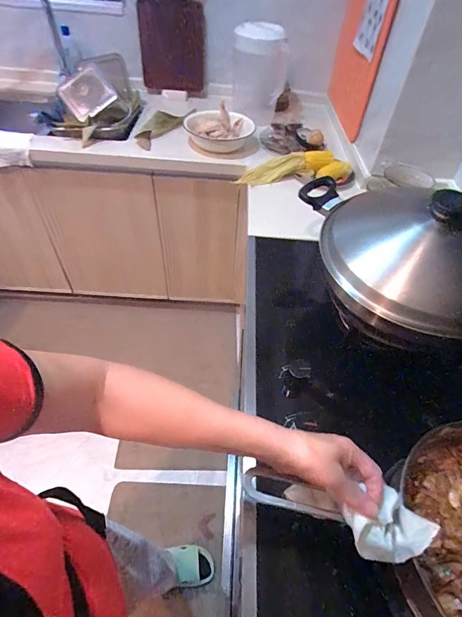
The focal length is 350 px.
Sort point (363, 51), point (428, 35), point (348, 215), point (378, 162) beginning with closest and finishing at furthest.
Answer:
point (348, 215), point (428, 35), point (378, 162), point (363, 51)

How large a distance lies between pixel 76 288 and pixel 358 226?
1474 millimetres

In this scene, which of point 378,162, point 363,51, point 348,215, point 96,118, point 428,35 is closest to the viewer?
point 348,215

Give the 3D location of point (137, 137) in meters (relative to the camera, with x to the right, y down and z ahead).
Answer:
(-0.314, -0.574, 1.170)

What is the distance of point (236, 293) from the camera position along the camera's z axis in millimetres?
1675

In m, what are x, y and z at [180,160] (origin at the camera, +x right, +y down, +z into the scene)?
(-0.163, -0.481, 1.130)

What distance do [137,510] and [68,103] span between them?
1.48 metres

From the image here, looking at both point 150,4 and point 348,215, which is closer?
point 348,215

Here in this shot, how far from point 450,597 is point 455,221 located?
483 mm

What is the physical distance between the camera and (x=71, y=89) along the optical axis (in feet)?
4.06

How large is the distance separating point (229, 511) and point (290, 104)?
61.35 inches

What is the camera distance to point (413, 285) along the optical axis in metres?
0.59

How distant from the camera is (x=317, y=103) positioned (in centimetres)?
142.7

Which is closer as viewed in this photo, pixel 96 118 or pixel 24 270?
pixel 96 118

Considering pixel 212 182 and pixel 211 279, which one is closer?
pixel 212 182

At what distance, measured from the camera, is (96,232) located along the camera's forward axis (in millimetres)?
1493

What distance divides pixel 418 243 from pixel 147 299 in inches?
54.69

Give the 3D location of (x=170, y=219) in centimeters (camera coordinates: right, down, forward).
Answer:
(-24.7, -36.1, 140.9)

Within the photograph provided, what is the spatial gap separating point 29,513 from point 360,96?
1.37 m

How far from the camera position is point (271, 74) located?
119.1 centimetres

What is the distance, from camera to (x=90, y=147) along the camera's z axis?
1.16m

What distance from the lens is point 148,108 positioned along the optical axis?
1.36 meters

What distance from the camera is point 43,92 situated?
57.56 inches
